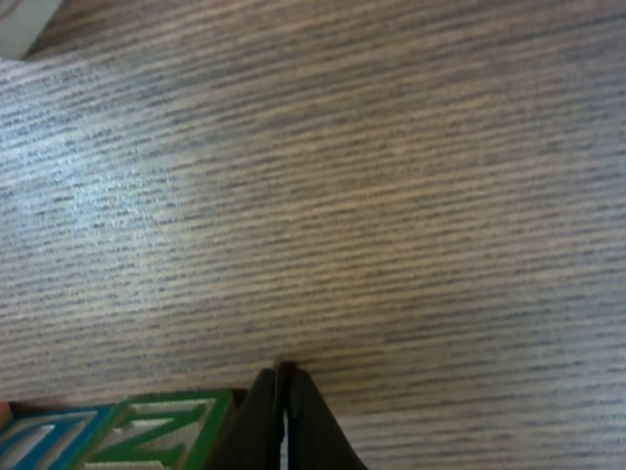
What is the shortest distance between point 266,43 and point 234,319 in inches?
2.35

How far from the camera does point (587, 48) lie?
81 millimetres

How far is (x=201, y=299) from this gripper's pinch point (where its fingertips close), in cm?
2.8

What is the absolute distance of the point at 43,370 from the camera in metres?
0.103

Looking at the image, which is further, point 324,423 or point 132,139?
point 132,139

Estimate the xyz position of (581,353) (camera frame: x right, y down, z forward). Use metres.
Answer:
(0.056, 0.025, 0.092)

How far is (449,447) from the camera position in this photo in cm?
9.8

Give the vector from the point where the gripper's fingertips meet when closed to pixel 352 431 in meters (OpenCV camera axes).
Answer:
(0.016, 0.011, 0.005)

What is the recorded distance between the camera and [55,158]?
3.62 inches

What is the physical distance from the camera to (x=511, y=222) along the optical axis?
3.46 inches

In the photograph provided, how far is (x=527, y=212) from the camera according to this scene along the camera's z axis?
0.087 meters

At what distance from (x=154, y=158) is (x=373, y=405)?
0.074m

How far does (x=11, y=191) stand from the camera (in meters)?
0.094

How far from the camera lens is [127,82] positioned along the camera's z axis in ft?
0.287

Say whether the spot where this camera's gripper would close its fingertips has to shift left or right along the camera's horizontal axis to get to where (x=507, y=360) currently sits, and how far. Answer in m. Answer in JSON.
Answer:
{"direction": "right", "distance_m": 0.048}

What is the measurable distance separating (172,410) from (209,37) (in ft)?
0.266

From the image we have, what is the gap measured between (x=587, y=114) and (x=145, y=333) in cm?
10.4

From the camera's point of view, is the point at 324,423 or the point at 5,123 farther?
the point at 5,123

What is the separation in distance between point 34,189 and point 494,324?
0.352ft

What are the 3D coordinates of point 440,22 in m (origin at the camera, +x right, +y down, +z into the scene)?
(0.024, -0.040, 0.082)

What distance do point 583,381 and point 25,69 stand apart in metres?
0.138

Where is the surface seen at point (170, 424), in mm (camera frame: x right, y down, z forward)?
(-30, 40, 88)

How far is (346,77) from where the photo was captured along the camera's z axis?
8.5 centimetres
